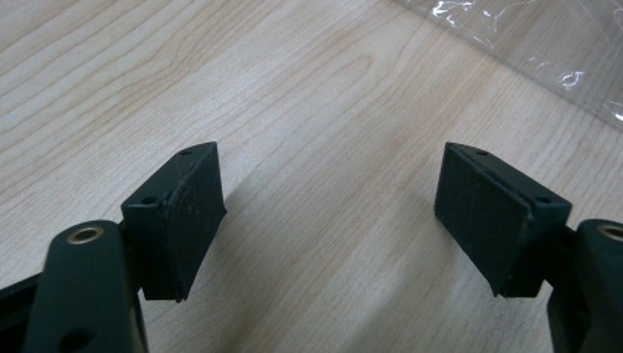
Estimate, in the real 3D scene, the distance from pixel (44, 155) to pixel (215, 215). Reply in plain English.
The real-world distance between pixel (44, 155) and pixel (215, 215) is approximately 7.3 centimetres.

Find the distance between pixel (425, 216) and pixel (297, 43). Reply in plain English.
Pixel (425, 216) and pixel (297, 43) sit about 8.8 centimetres from each other.

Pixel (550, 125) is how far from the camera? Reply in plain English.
The camera depth at pixel (550, 125) is 12.2 centimetres.

